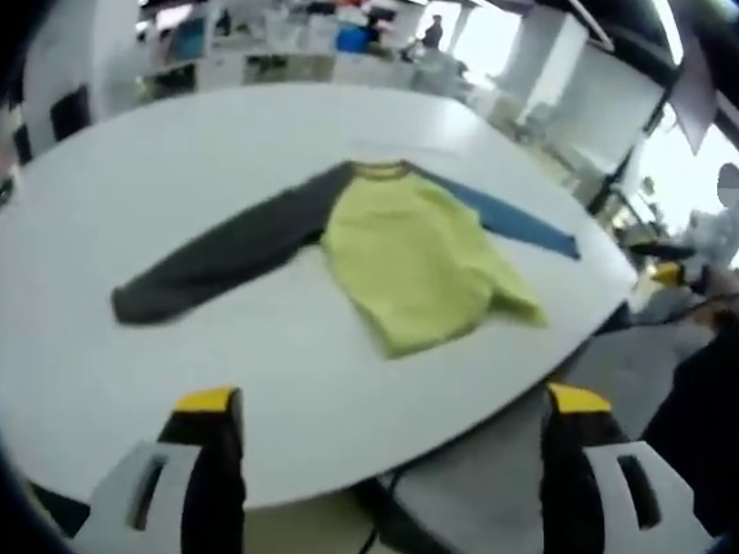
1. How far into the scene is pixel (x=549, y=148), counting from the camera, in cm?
349.7 centimeters
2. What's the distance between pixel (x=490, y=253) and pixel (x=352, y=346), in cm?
28.3 centimeters
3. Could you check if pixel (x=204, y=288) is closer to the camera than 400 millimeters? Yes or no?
yes
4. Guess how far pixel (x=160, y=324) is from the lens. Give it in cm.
24.5 centimeters
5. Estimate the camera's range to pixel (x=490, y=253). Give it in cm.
42.5 centimeters
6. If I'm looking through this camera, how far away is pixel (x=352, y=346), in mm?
287 millimeters
